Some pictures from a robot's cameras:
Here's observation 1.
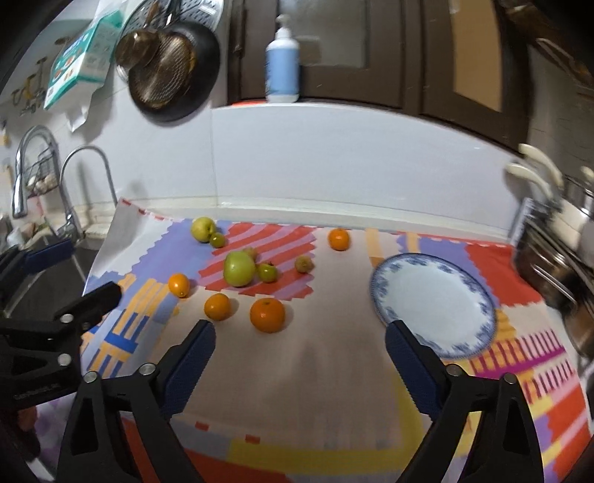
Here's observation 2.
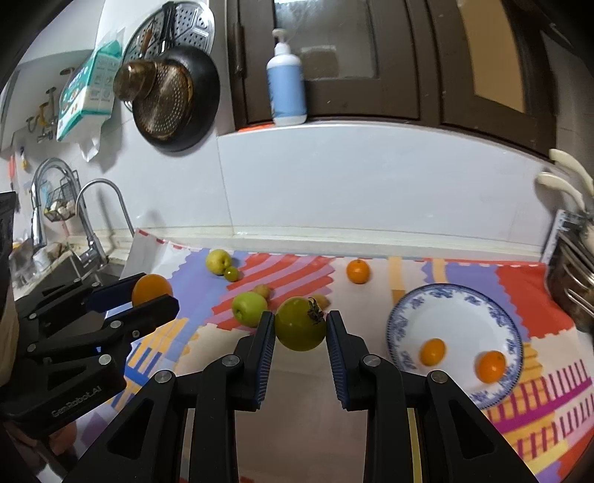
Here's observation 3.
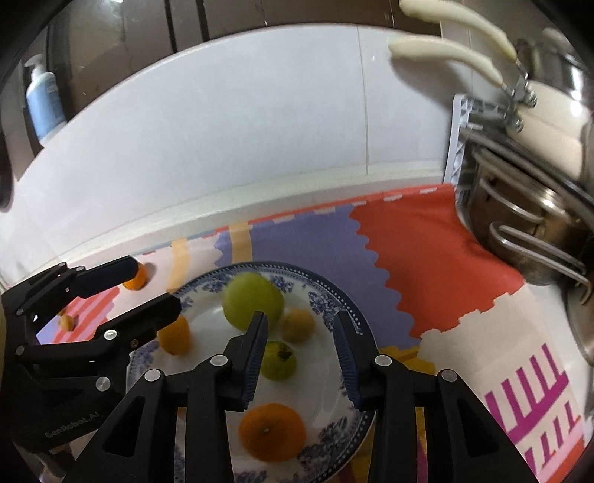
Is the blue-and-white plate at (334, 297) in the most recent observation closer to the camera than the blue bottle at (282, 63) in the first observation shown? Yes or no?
yes
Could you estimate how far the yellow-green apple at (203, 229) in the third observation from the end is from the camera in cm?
roughly 39.0 cm
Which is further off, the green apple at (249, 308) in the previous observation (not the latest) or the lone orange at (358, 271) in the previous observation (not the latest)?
the lone orange
